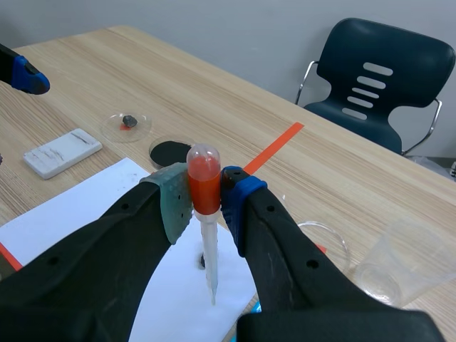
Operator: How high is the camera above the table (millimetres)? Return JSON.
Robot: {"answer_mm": 346}
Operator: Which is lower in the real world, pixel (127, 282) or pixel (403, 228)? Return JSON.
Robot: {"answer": "pixel (403, 228)"}
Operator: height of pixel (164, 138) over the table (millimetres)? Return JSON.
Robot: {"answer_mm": 0}
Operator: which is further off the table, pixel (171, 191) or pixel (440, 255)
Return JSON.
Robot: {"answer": "pixel (171, 191)"}
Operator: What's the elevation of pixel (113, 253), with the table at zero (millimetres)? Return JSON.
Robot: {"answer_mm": 273}
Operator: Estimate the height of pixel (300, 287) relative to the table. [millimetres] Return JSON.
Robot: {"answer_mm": 289}
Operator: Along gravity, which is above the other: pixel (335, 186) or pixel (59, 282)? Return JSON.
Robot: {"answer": "pixel (59, 282)"}
